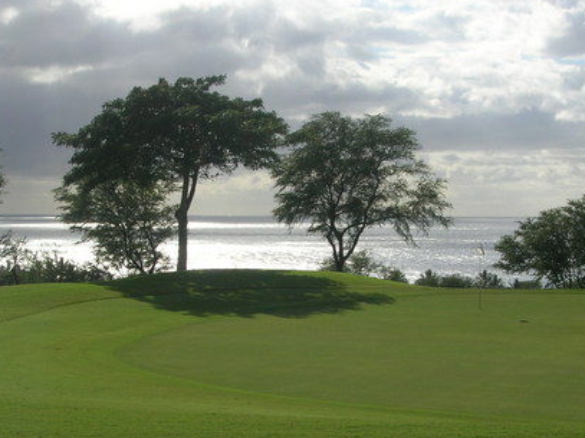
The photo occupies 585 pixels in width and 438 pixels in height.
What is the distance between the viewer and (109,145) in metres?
44.7

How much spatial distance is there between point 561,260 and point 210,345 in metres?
57.7

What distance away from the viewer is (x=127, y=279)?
3966 centimetres

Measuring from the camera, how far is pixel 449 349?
791 inches

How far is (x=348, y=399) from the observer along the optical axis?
1471 centimetres

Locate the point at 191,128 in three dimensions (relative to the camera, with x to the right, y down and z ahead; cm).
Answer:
(-564, -507, 4573)

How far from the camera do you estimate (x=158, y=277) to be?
1549 inches

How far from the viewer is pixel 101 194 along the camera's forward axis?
2630 inches

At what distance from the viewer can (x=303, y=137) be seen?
5587cm

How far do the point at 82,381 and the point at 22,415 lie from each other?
4460 millimetres

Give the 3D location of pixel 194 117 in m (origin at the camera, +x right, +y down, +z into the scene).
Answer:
(-5.40, -5.64, 45.15)

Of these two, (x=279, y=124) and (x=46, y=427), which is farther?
(x=279, y=124)

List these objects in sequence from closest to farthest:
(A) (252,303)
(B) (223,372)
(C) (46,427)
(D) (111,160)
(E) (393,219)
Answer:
(C) (46,427) < (B) (223,372) < (A) (252,303) < (D) (111,160) < (E) (393,219)

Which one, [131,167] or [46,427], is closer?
[46,427]

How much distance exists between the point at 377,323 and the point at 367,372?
9138 mm

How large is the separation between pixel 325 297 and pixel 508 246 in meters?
44.6

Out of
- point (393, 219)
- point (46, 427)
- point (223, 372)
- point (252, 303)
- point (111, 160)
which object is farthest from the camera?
point (393, 219)

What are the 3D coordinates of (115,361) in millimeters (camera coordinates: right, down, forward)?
(-4312, 3476, 19759)

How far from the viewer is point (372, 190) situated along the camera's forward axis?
194 feet

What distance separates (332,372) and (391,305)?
1478 centimetres

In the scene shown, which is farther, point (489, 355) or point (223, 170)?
point (223, 170)

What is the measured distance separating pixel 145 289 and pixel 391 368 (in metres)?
20.8

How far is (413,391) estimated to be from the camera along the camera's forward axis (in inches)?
598
